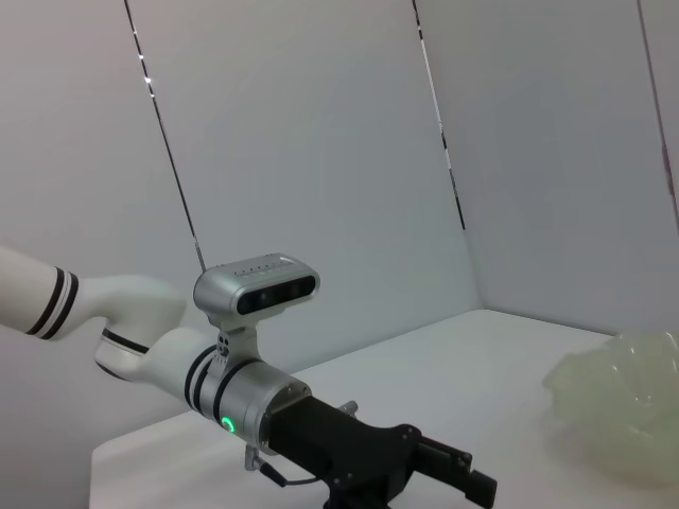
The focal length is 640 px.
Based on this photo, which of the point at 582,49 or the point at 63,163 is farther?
the point at 63,163

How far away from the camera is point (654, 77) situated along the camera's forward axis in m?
0.626

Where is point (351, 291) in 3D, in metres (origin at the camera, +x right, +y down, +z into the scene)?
(0.008, 0.054, 0.990)

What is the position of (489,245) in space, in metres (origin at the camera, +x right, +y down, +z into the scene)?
(0.216, -0.016, 0.972)

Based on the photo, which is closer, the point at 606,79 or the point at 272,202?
the point at 606,79

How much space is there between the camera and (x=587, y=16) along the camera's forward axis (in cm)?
67.9

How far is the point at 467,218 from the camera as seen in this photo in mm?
1009

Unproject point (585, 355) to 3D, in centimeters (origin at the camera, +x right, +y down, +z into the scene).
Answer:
(21.5, 9.0, 58.5)

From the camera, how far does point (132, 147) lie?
34.48 inches

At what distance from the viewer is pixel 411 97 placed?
989mm

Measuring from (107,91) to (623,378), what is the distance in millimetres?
711

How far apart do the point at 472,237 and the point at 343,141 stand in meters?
0.252

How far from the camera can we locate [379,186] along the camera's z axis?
0.988 metres

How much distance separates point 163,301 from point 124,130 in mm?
365

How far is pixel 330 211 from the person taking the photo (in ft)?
3.181

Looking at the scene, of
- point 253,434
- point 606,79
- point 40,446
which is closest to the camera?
point 253,434

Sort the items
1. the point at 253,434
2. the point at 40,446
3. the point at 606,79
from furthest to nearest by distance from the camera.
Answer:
the point at 40,446 → the point at 606,79 → the point at 253,434

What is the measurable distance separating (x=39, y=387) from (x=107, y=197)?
0.263 metres

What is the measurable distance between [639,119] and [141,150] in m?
0.617

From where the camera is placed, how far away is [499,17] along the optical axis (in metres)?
0.806

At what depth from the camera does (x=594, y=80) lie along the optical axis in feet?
2.277

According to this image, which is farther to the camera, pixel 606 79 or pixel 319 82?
pixel 319 82

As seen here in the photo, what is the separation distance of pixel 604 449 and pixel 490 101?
0.508 meters
